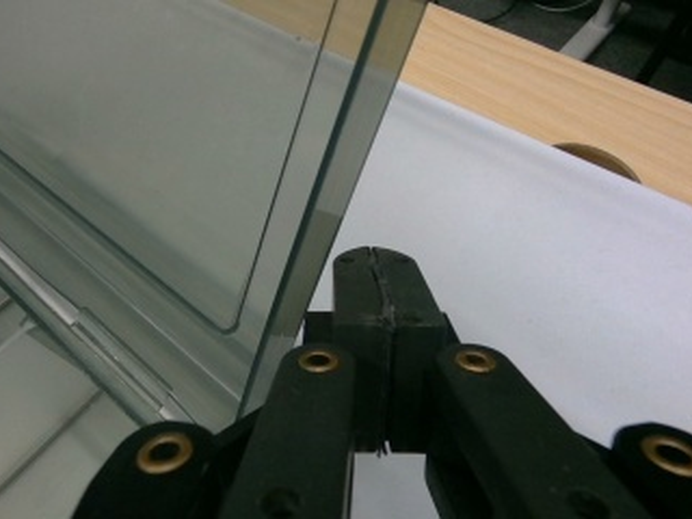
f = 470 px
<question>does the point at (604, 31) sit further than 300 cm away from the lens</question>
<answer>No.</answer>
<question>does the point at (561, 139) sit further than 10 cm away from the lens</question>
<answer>Yes.</answer>
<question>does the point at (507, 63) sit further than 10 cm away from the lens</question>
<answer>Yes.</answer>
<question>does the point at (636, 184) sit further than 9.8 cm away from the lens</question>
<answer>Yes.</answer>
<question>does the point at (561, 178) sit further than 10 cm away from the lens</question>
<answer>Yes.</answer>
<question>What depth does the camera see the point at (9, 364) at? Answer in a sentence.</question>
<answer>The point at (9, 364) lies at roughly 10.1 cm from the camera.</answer>
